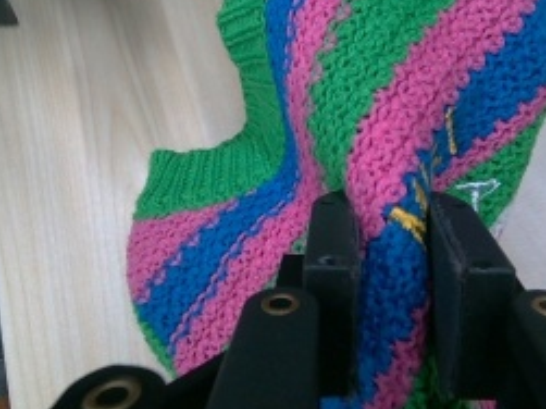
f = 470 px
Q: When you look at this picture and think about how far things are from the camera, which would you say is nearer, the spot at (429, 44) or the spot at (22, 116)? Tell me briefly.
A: I'd say the spot at (429, 44).
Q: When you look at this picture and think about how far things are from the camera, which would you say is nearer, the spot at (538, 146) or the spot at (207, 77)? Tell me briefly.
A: I'd say the spot at (538, 146).
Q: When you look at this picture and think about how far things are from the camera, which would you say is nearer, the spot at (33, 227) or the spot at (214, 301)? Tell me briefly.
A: I'd say the spot at (214, 301).
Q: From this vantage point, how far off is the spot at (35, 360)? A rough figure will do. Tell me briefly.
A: 8 inches.
